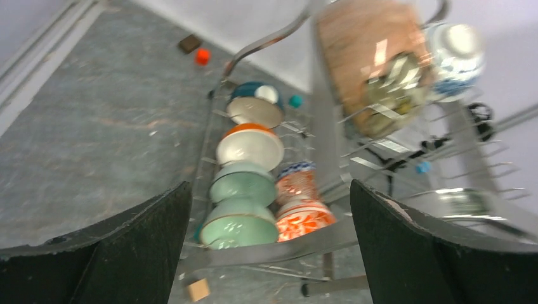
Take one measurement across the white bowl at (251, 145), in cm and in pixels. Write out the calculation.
Actual size ~ 11.6 cm
Opposite edges: (218, 144), (284, 152)
Size in the image = sqrt((284 - 218)**2 + (152 - 144)**2) = 66 px
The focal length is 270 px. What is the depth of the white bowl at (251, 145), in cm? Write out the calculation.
Depth = focal length * actual size / size in the image = 270 * 11.6 / 66 = 47.5 cm
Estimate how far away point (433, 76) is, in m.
0.209
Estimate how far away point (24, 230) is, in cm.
36.0
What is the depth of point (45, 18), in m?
0.511
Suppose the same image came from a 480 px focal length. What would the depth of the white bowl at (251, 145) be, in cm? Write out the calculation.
Depth = focal length * actual size / size in the image = 480 * 11.6 / 66 = 84.4 cm
